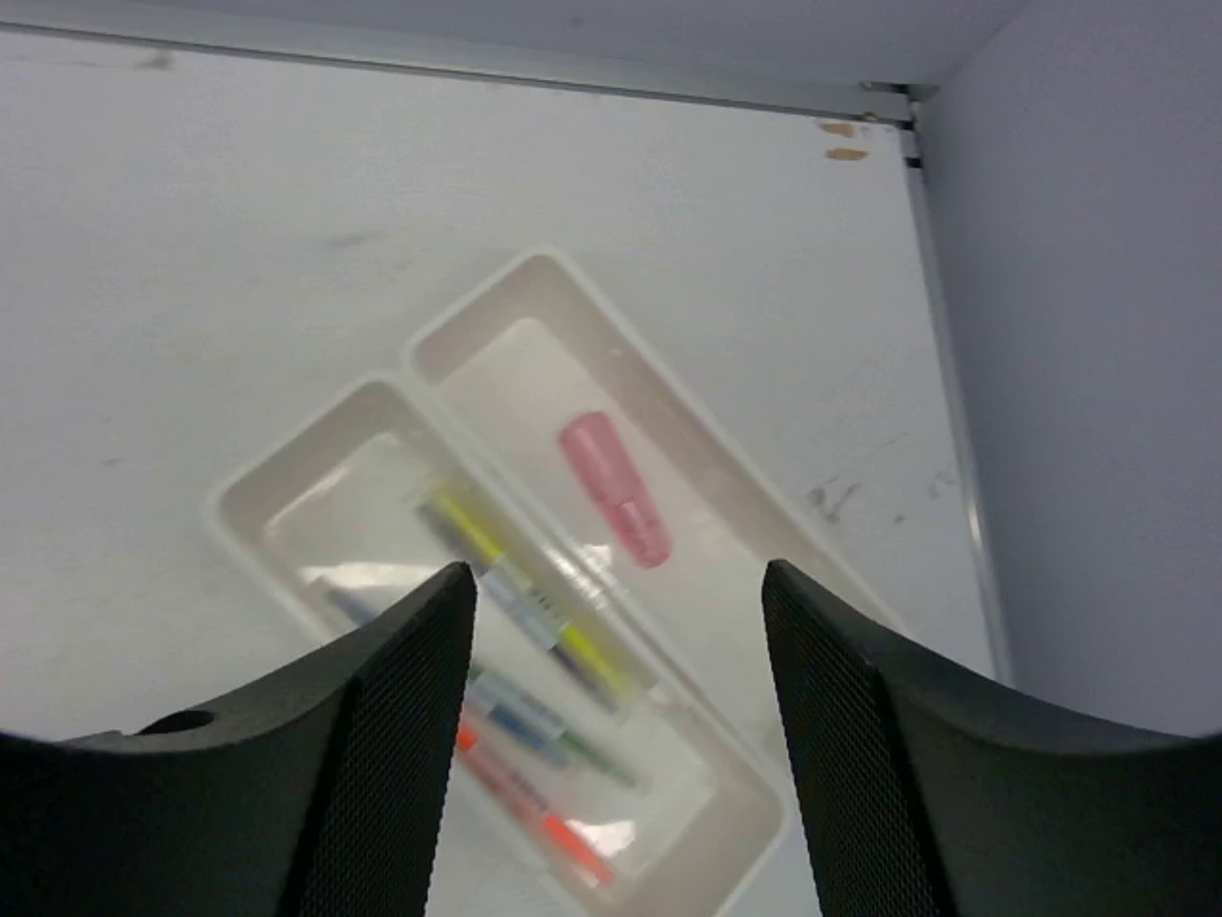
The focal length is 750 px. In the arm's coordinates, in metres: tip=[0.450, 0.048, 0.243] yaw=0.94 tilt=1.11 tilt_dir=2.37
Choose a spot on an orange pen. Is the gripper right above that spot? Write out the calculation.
Orange pen: at (524, 801)
Spot straight below the gripper: (497, 602)
Gap right in the picture ≈ 0.016 m
Gap up in the picture ≈ -0.093 m
Picture right, in the arm's axes = (cos(yaw), sin(yaw)) = (cos(0.94), sin(0.94)) = (0.590, 0.808)
Picture up, in the arm's axes = (-sin(yaw), cos(yaw)) = (-0.808, 0.590)
Move = gap right × picture right + gap up × picture up = 0.016 × (0.590, 0.808) + (-0.093) × (-0.808, 0.590) = (0.085, -0.042) m
Target = tip + move = (0.450, 0.048) + (0.085, -0.042) = (0.535, 0.006) m
Length of the move = √(0.085² + (-0.042)²) = 0.095 m
Lined up (within 0.02 m)? 0.095 ≥ 0.02, so no
